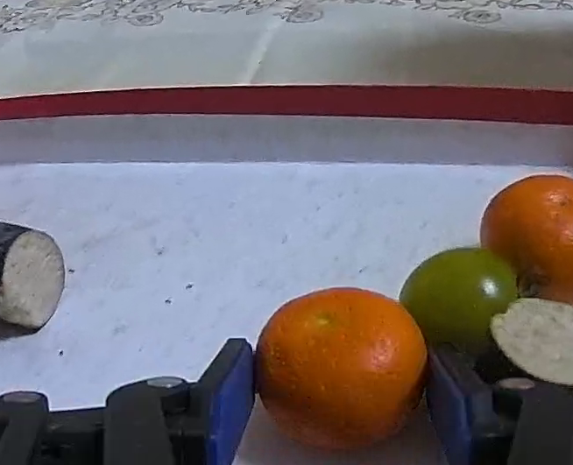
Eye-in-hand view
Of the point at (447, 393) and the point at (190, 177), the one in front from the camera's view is the point at (447, 393).
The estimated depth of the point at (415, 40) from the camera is 15.3 inches.
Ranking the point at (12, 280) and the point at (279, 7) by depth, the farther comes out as the point at (279, 7).
